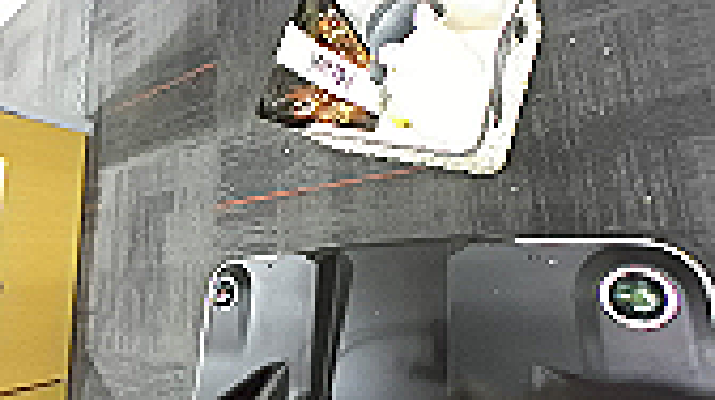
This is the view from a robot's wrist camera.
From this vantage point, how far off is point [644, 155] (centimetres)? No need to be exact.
56 centimetres
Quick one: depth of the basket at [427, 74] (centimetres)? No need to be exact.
61 centimetres
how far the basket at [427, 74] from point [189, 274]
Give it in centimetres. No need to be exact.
86 centimetres
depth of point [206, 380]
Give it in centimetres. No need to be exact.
59 centimetres
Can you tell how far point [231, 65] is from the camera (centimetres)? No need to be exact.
109 centimetres
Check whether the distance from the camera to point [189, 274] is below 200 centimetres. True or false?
true
